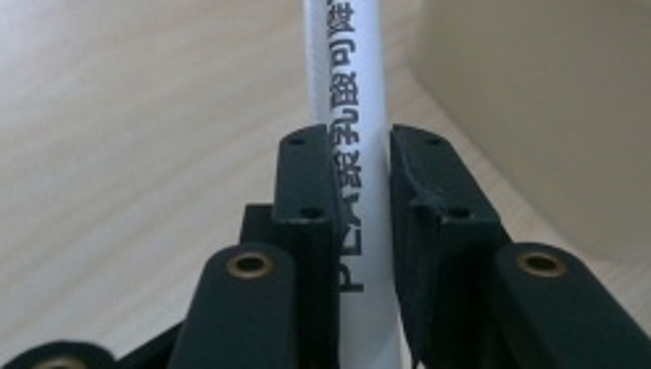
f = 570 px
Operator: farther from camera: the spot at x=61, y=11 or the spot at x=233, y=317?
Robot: spot at x=61, y=11
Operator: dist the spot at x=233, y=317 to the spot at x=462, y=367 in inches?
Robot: 1.5
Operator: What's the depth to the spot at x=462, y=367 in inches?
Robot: 3.3
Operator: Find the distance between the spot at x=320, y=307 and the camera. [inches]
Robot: 3.2
